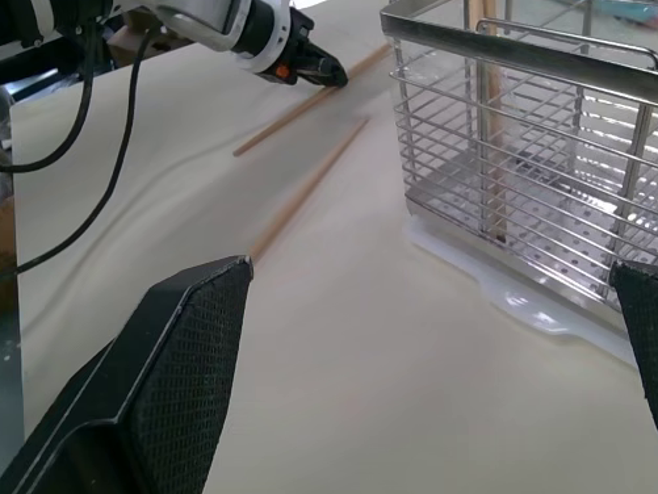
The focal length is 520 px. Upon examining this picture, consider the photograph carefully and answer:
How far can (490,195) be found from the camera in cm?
27.2

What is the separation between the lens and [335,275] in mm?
326

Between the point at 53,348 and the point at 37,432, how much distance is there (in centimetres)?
30.6

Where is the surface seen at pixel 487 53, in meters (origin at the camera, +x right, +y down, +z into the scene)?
(0.066, -0.080, 0.211)

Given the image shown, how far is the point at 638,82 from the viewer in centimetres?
16.3

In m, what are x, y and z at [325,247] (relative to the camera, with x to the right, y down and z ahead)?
(-0.002, 0.001, 0.347)

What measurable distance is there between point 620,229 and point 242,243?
239 millimetres

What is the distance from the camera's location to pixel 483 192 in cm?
27.1

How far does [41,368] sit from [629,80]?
0.335 metres

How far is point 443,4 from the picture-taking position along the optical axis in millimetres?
274

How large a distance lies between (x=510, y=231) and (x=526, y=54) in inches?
4.61

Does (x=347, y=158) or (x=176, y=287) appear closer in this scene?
(x=176, y=287)

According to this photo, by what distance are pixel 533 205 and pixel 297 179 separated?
0.196 m

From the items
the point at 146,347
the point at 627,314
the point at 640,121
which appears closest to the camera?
the point at 146,347

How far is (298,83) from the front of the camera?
1.806 ft

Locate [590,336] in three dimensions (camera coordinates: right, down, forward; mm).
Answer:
(130, 45, 251)

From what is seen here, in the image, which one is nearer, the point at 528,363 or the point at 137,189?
the point at 528,363

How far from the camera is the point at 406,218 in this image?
1.157ft

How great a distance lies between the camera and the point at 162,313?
0.237ft

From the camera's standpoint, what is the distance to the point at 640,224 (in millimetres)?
214

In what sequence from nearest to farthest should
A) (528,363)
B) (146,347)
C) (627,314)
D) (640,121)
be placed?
(146,347) < (627,314) < (640,121) < (528,363)

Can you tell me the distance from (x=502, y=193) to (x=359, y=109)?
239 mm

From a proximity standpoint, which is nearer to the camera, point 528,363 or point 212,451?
point 212,451
